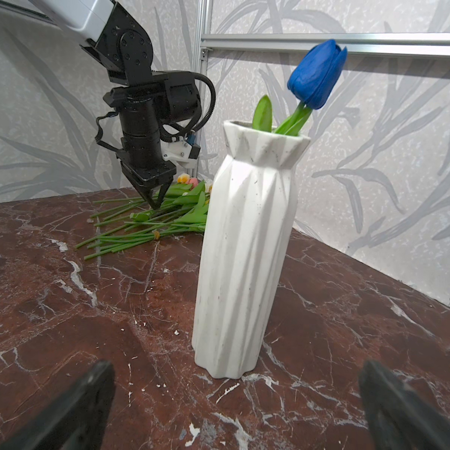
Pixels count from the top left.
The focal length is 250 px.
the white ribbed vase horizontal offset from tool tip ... right: 0.012 m
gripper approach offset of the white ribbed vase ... 0.117 m
